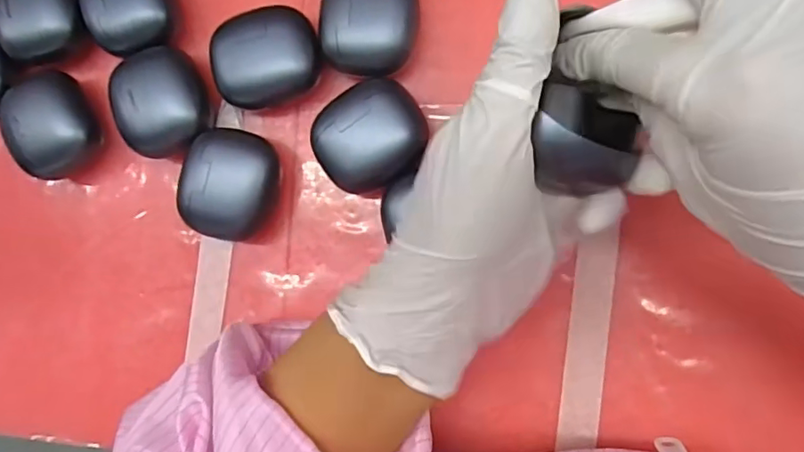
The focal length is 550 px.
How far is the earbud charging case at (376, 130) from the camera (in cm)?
28.1
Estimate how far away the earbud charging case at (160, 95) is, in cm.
30.0
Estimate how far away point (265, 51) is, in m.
0.275
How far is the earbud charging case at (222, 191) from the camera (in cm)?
29.3
